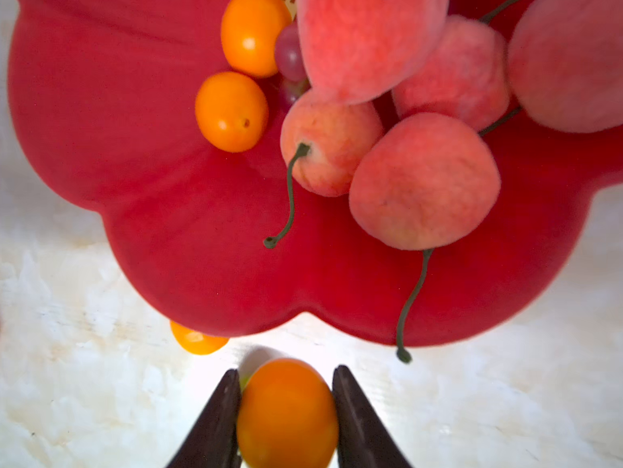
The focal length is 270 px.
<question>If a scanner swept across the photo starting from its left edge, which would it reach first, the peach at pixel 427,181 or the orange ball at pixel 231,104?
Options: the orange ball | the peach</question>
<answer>the orange ball</answer>
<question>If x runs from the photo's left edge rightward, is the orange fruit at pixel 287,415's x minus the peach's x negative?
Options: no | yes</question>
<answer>yes</answer>
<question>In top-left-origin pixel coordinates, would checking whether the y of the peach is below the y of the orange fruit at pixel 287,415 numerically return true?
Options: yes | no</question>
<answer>yes</answer>
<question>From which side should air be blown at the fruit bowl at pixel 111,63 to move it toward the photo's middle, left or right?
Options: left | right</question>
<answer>left</answer>
